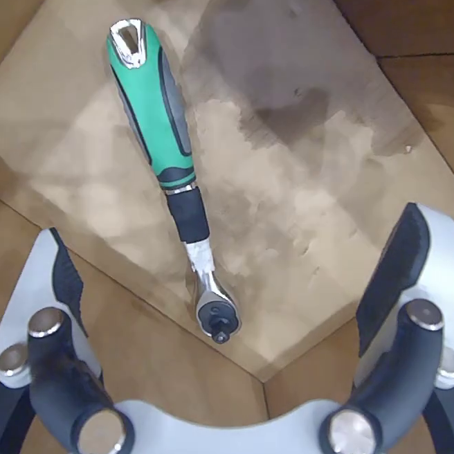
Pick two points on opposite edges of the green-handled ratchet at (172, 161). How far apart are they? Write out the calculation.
Physical size ≈ 19.7 cm
Edge pixels: (124, 19), (232, 334)
Apparent size = sqrt((232 - 124)^2 + (334 - 19)^2) = 333 px
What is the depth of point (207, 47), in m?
0.181
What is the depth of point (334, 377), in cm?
24.1
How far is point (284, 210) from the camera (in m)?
0.223
